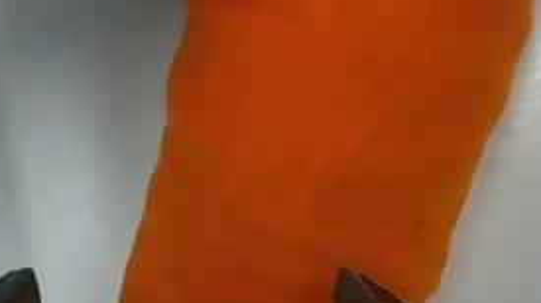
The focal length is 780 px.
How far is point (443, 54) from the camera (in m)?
0.143
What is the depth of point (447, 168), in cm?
15.3
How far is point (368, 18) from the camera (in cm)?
14.1
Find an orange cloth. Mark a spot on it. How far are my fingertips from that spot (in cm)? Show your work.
Where the fingertips would meet: pixel (184, 290), depth ~ 14.9 cm
Orange cloth: pixel (343, 69), depth ~ 14.3 cm
Forward = object depth - fingertip depth = 14.3 - 14.9 = -0.6 cm
Right of the fingertips ~ 2.9 cm
Down from the fingertips ~ -4.1 cm
Distance = sqrt(forward**2 + right**2 + down**2) = sqrt((-0.6)**2 + 2.9**2 + (-4.1)**2) = 5.1 cm
